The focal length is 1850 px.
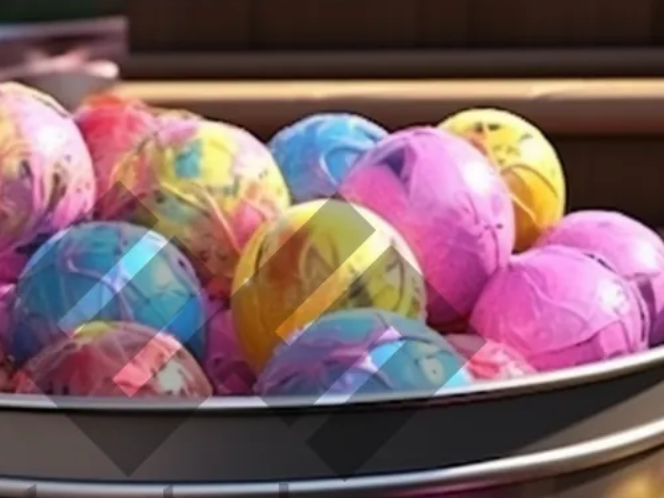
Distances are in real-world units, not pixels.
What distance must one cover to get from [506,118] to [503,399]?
83 centimetres

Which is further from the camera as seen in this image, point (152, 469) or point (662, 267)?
point (662, 267)

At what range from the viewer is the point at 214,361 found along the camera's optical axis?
2.38 meters

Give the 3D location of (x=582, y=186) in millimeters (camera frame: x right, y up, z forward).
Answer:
(588, 146, 4401)

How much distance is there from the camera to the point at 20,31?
10771mm

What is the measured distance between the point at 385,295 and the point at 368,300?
0.03m

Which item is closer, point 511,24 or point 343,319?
point 343,319

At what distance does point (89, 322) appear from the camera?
2218mm

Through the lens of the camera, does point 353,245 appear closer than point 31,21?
Yes

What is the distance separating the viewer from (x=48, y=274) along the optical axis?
229 centimetres

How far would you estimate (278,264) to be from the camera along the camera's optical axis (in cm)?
228

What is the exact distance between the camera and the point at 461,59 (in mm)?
5204

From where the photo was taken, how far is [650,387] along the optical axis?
222 centimetres

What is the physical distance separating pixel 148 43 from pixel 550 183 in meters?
3.10

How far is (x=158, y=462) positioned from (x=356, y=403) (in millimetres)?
226

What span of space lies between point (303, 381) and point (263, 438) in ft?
0.39

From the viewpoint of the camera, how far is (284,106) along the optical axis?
4.47m

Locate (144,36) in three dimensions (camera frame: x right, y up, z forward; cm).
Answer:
(-58, 65, 569)

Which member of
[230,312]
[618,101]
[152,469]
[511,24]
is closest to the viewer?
[152,469]

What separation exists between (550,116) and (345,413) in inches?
95.2

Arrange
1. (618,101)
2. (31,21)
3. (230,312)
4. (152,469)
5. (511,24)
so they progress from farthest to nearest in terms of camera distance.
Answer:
(31,21) → (511,24) → (618,101) → (230,312) → (152,469)

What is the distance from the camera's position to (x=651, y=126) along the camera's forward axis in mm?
4279

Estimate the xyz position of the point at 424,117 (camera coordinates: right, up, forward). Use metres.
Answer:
(0.22, 0.31, 4.43)
